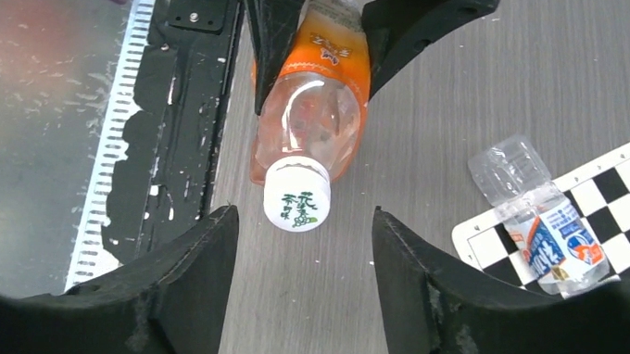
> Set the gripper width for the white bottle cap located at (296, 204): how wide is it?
The width of the white bottle cap located at (296, 204) is 29 millimeters.
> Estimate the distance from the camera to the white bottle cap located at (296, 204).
Relative to the camera, the white bottle cap located at (296, 204) sits at a depth of 175 millimeters.
